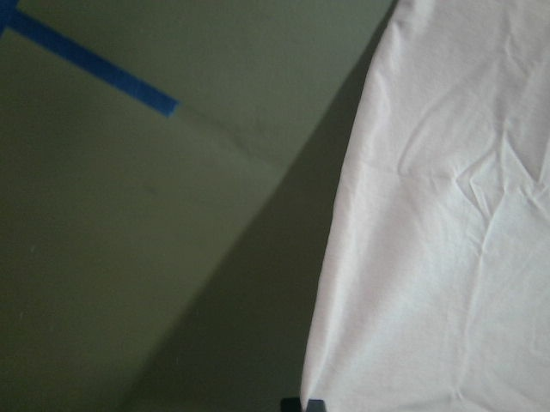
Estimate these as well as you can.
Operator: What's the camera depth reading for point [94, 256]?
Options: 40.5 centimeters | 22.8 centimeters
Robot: 22.8 centimeters
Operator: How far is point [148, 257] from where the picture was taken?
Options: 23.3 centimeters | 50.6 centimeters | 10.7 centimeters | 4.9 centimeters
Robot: 23.3 centimeters
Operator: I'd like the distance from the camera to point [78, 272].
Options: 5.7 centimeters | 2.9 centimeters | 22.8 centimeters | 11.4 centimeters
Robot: 22.8 centimeters
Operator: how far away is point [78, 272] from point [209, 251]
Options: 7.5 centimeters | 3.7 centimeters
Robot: 7.5 centimeters
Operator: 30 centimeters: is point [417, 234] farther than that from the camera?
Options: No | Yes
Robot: No
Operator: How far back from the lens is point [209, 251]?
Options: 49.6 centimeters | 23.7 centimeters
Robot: 23.7 centimeters
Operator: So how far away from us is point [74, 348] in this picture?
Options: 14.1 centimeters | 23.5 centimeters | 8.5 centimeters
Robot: 23.5 centimeters
